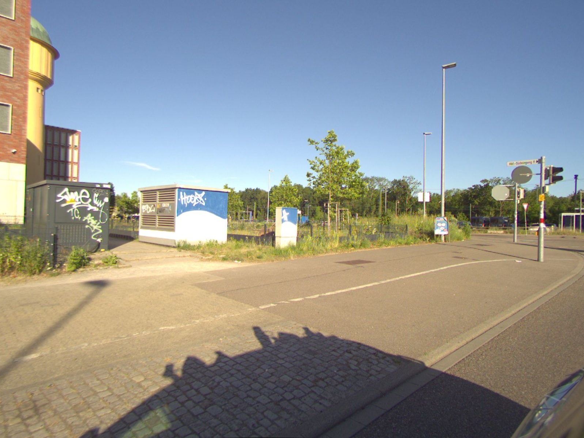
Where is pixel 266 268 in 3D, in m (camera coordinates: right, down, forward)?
(-0.61, 1.14, 8.64)

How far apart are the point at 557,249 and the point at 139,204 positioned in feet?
57.4

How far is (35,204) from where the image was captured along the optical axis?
9989 millimetres

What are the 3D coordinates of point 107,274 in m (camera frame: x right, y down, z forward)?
(-3.88, 1.13, 7.35)

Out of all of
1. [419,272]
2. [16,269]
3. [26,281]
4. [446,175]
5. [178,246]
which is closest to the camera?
[26,281]

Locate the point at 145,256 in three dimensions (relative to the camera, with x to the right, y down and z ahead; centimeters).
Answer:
(-397, 97, 956)

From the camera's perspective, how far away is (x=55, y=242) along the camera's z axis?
7.51 metres

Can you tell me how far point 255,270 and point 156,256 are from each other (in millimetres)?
3247

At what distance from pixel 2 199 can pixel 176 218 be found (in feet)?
46.0

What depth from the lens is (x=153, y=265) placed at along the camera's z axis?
8544mm

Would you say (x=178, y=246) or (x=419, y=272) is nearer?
(x=419, y=272)

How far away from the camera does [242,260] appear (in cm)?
987

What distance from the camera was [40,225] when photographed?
908 cm

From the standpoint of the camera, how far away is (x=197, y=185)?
11.7 meters

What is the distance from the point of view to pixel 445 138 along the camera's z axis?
18.8 metres

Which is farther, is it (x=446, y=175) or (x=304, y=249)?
(x=446, y=175)

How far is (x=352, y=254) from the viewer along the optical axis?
11.4 metres

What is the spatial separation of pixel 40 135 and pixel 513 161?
77.5 m

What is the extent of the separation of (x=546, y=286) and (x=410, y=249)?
17.4 feet

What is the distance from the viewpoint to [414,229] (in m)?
20.9

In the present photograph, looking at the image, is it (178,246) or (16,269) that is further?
(178,246)

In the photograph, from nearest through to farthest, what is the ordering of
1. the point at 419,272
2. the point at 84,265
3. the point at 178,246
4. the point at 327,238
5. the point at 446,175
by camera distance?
the point at 84,265 < the point at 419,272 < the point at 178,246 < the point at 327,238 < the point at 446,175

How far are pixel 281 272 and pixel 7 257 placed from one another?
5.56 metres
